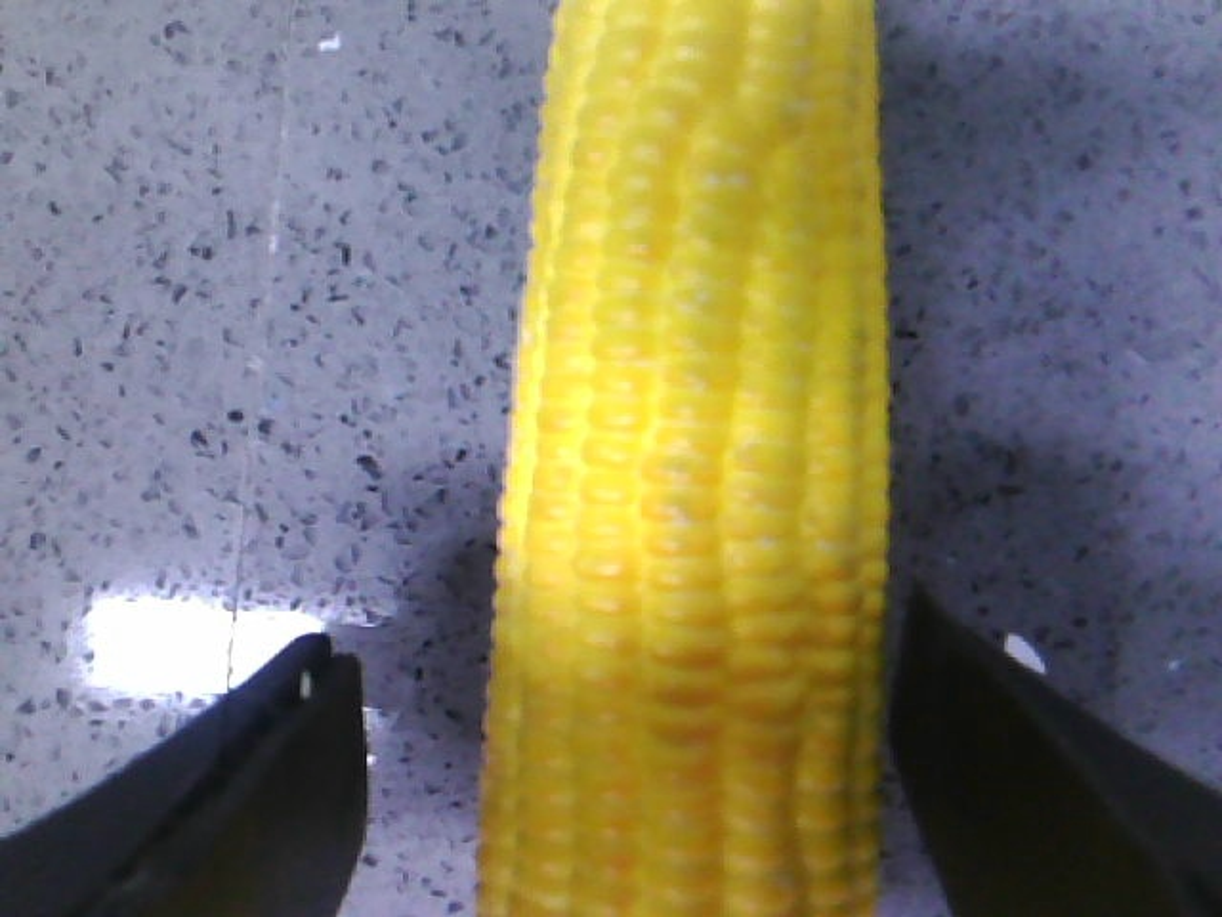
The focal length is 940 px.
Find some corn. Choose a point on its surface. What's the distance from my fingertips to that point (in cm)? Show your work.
Where the fingertips would meet: pixel (629, 694), depth ~ 11.7 cm
Corn: pixel (680, 765), depth ~ 10.0 cm
Forward = object depth - fingertip depth = 10.0 - 11.7 = -1.7 cm
Right of the fingertips ~ 0.5 cm
Down from the fingertips ~ 0.3 cm
Total distance = sqrt(forward**2 + right**2 + down**2) = sqrt((-1.7)**2 + 0.5**2 + 0.3**2) = 1.8 cm
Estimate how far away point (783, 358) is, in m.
0.104
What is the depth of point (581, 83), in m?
0.112
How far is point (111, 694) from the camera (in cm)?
14.7
